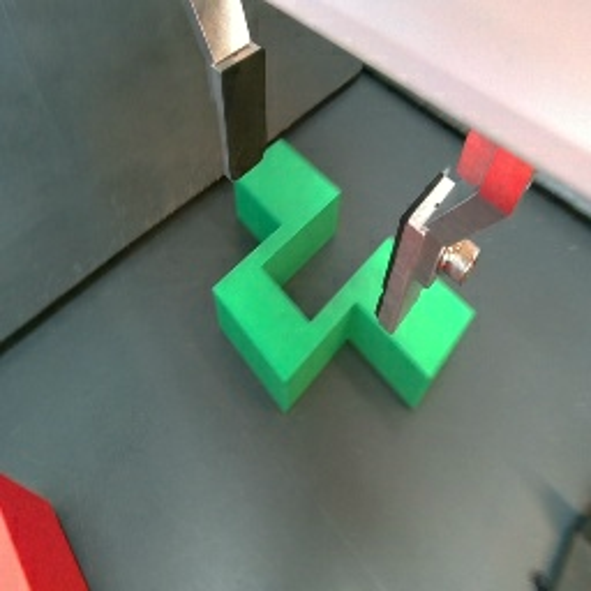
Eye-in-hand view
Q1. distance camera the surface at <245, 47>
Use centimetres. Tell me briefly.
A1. Approximately 15.3 cm.

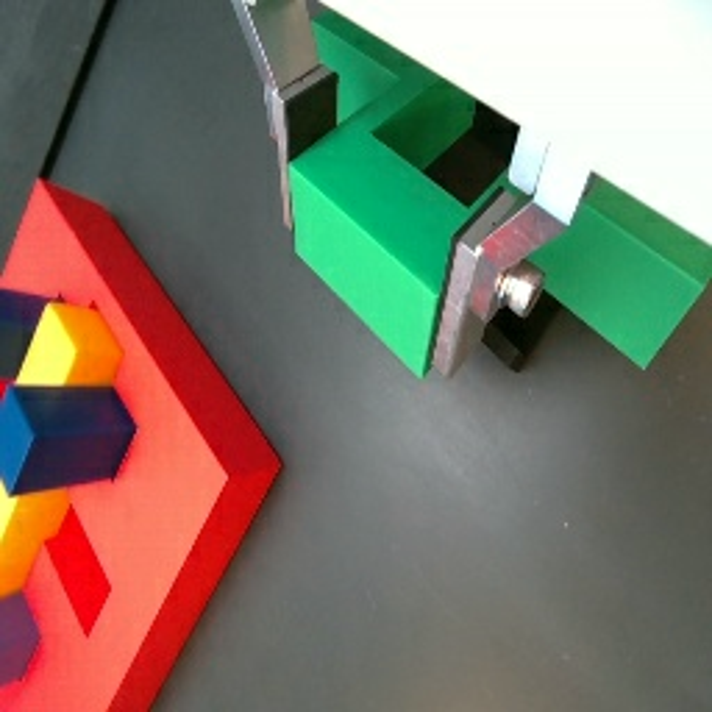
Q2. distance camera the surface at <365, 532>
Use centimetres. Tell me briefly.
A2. Approximately 24.7 cm.

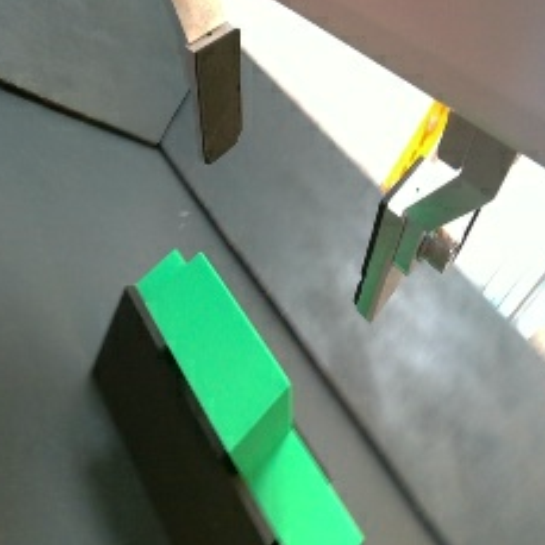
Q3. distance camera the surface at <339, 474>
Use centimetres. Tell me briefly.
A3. Approximately 29.9 cm.

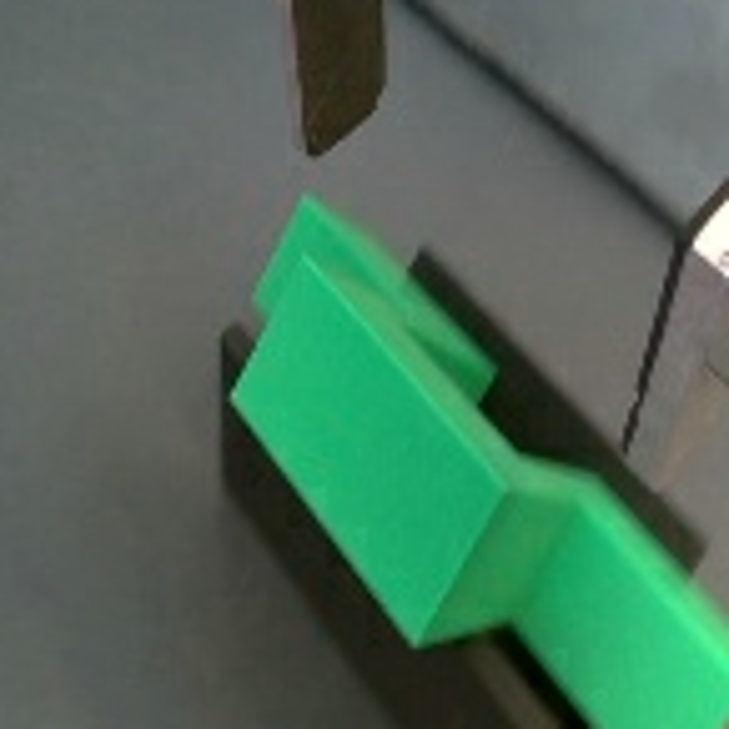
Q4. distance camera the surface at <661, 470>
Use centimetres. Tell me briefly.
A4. Approximately 12.4 cm.

